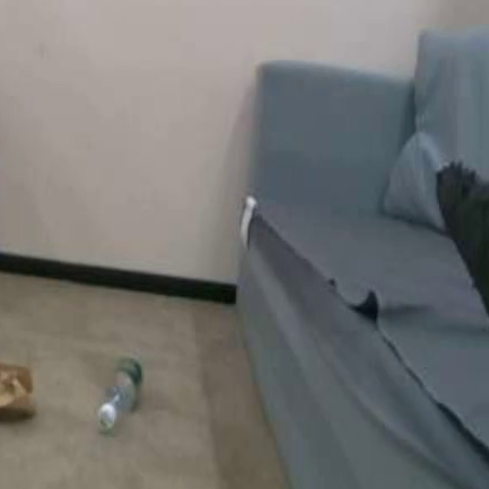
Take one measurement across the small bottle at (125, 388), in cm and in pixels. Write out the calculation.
Physical size ≈ 14.3 cm
Endpoints: (106, 431), (138, 361)
Apparent size = √((138 − 106)² + (431 − 361)²) = 77 px
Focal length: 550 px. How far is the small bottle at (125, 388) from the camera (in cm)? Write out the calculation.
Depth = focal length × physical size ÷ apparent size = 550 × 14.3 ÷ 77 = 102.1 cm
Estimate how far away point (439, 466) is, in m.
0.451
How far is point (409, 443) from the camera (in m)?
0.488
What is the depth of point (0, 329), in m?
1.332
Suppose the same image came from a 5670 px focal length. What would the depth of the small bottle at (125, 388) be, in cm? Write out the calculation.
Depth = focal length × physical size ÷ apparent size = 5670 × 14.3 ÷ 77 = 1053.0 cm
